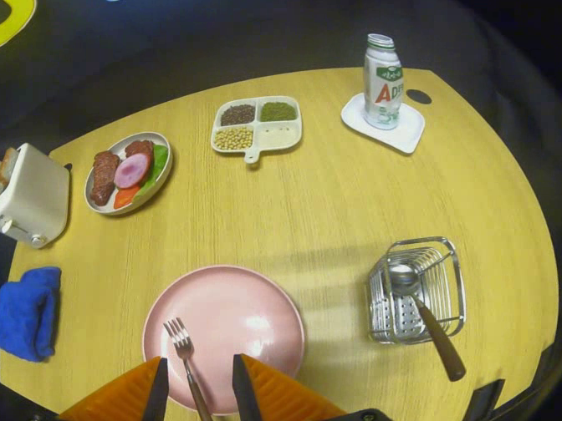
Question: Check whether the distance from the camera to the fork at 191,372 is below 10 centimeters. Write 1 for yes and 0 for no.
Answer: 0

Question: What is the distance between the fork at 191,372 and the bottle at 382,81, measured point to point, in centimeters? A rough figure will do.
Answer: 52

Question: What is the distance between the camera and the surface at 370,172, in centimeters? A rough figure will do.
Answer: 40

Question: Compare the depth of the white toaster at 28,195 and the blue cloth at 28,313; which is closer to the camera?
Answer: blue cloth

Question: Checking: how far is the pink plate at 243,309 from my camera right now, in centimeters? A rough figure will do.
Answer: 29

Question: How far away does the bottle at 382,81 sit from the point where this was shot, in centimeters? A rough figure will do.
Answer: 35

